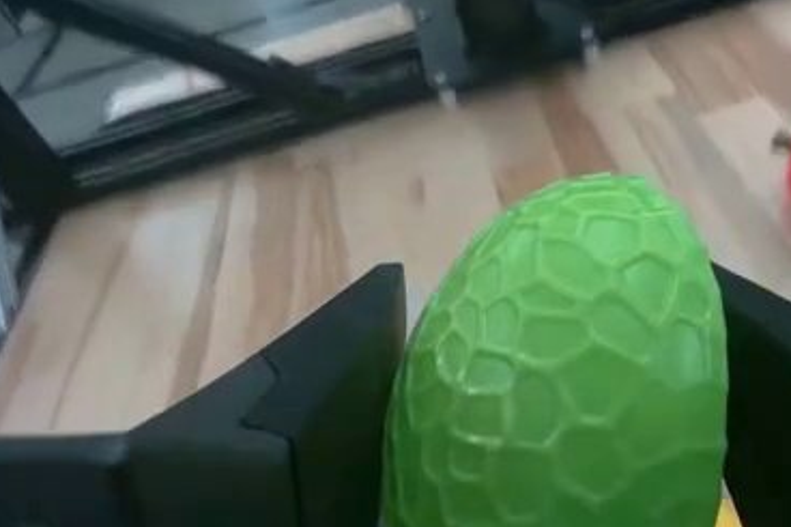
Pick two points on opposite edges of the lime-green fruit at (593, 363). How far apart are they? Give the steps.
True size ≈ 3.7 cm
Opposite edges: (405, 363), (725, 363)
Size in the image = 725 − 405 = 320 px
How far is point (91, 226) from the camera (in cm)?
50.1
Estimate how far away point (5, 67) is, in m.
2.98
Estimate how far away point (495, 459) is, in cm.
7.2
